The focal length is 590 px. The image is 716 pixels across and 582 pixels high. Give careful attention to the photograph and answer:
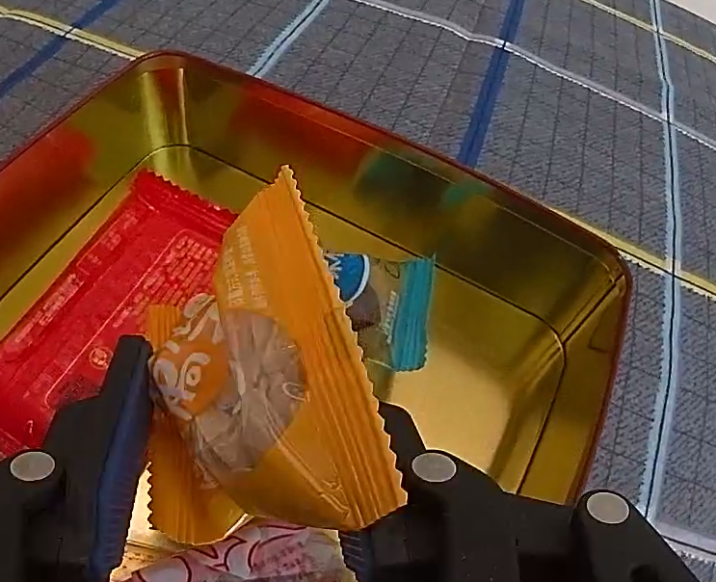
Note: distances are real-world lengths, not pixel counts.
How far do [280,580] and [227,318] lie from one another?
0.065 meters

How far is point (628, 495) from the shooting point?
0.179 metres

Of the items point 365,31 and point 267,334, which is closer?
point 267,334

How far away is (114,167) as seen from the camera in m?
0.190

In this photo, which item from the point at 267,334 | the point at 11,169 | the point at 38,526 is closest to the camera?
the point at 38,526

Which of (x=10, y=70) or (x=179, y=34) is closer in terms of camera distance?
(x=10, y=70)

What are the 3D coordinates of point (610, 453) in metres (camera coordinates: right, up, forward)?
(0.088, -0.057, 0.187)

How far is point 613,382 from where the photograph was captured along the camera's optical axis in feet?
0.469

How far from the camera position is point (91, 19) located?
0.269m

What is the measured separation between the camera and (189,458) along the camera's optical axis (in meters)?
0.107

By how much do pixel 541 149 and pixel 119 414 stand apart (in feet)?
0.739

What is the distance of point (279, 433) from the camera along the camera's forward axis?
0.087 metres

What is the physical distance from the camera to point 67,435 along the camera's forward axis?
85mm

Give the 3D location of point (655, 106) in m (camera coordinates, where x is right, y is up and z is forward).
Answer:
(0.175, 0.095, 0.297)

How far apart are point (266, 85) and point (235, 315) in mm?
111

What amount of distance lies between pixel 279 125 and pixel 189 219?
4.4 cm

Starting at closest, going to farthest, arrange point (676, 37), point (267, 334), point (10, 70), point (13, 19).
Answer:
point (267, 334), point (10, 70), point (13, 19), point (676, 37)

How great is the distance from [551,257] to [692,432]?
9.4cm

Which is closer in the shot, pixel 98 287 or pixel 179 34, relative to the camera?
pixel 98 287

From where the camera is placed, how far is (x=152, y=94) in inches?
7.45

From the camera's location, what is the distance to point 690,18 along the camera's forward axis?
0.376 meters

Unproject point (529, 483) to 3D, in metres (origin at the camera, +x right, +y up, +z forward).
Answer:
(0.053, -0.058, 0.168)

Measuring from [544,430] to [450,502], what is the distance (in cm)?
11.2
